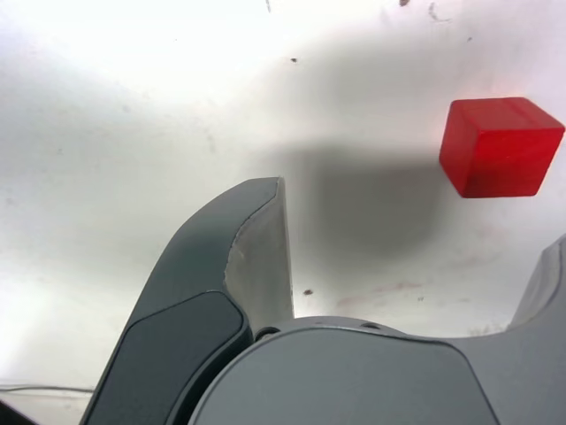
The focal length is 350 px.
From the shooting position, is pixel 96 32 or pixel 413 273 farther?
pixel 413 273

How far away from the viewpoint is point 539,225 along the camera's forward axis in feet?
0.811

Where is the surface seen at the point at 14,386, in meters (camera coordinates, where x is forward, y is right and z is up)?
(0.441, -0.342, -0.223)

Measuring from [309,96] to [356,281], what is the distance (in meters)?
0.163

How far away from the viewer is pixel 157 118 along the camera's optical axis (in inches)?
8.24

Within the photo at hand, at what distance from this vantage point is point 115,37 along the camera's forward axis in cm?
18.2

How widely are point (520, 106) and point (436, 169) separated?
0.185 ft

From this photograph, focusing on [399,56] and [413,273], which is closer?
[399,56]

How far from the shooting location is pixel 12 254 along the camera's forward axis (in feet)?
0.952

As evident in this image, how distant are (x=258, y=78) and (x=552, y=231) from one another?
236 millimetres

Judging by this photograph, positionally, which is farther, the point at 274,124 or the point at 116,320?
the point at 116,320

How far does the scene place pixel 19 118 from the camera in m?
0.213

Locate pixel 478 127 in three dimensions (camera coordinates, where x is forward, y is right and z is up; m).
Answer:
(0.169, 0.097, 0.042)

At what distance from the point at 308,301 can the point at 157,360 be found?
0.843 feet

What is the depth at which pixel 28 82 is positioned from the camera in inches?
7.83

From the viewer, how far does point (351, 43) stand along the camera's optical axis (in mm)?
179

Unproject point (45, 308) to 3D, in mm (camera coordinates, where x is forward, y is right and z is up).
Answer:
(336, -231, -94)

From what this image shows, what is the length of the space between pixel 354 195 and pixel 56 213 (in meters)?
0.223

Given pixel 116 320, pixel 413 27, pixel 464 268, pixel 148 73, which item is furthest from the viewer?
pixel 116 320

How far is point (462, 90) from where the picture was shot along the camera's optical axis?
0.192 m

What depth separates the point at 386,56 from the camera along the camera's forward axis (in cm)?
18.2

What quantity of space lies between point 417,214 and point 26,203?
0.943ft

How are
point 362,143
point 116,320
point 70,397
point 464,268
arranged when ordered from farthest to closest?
point 70,397, point 116,320, point 464,268, point 362,143
